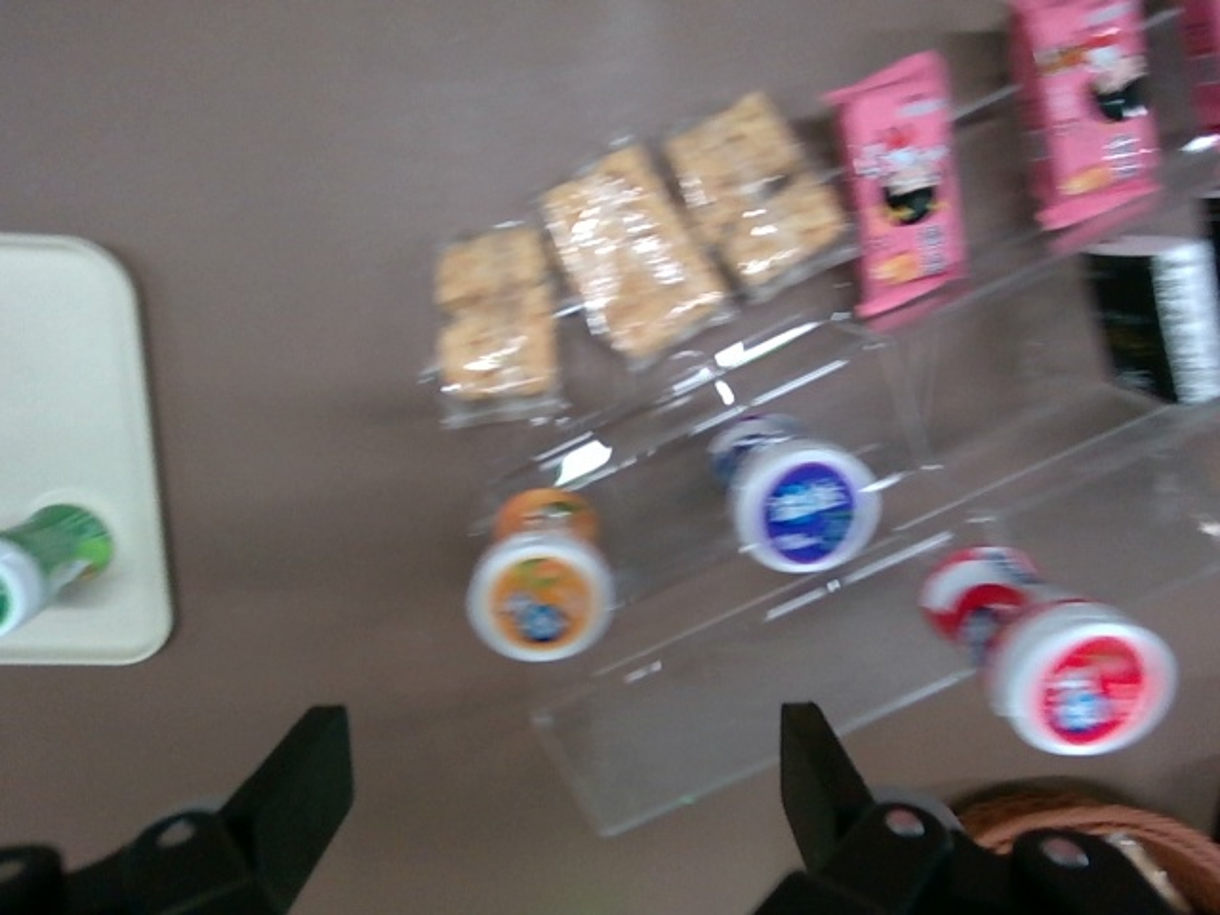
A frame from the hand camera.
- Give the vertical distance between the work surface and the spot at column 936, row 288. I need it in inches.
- It's 2.1 inches up.
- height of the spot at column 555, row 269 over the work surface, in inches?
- Its height is 0.7 inches.
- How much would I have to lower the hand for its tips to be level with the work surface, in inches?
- I'd estimate 12.6 inches.
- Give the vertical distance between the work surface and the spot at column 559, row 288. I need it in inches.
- It's 0.7 inches up.
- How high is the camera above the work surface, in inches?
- The camera is at 18.0 inches.
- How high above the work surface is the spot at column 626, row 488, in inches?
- Its height is 0.0 inches.
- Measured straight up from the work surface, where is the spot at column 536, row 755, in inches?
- It's 0.0 inches up.
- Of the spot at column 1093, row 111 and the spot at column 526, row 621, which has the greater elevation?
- The spot at column 526, row 621 is higher.
